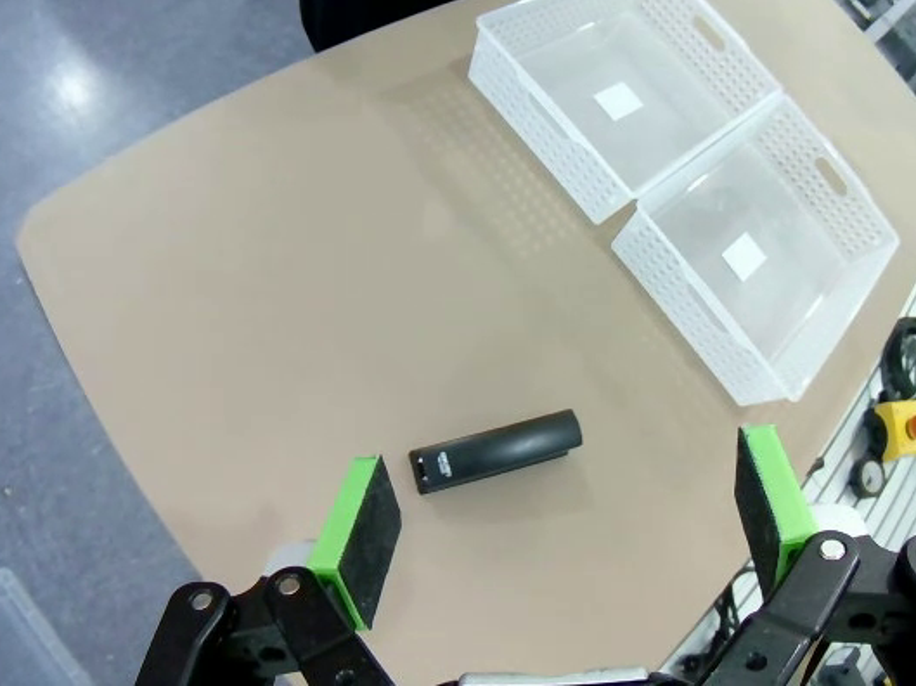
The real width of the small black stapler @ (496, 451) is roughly 1.2 inches.
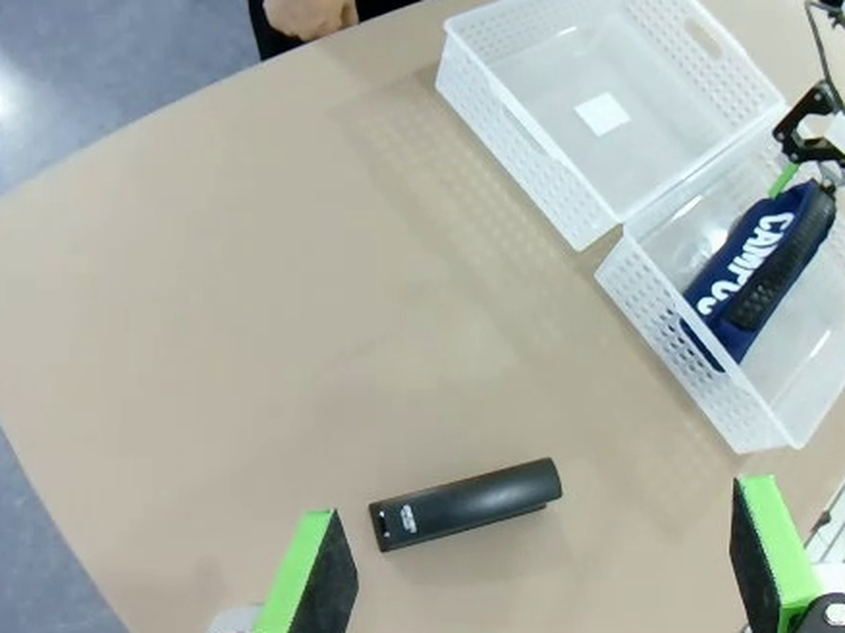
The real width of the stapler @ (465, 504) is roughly 1.2 inches.
